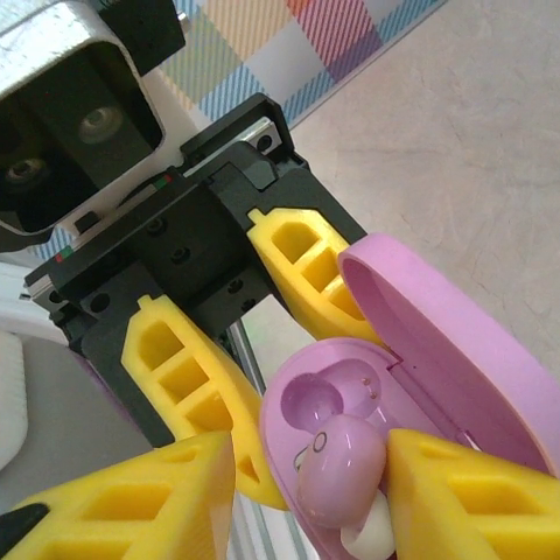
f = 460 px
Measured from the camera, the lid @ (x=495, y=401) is 7.4 cm away.
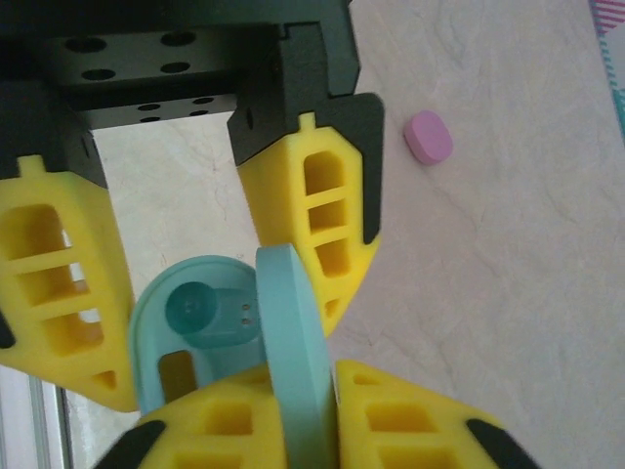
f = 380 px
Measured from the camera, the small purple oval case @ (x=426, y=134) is 41.8 cm away.
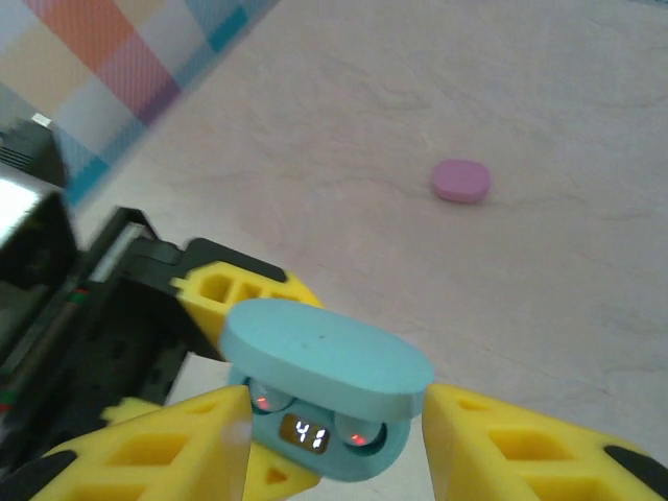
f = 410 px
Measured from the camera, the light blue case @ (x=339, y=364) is 9.7 cm away.
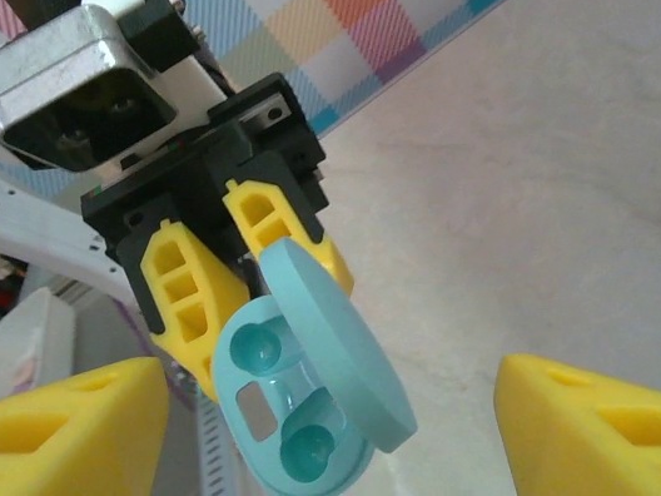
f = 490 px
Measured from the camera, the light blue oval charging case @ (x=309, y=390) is 13.6 cm away.
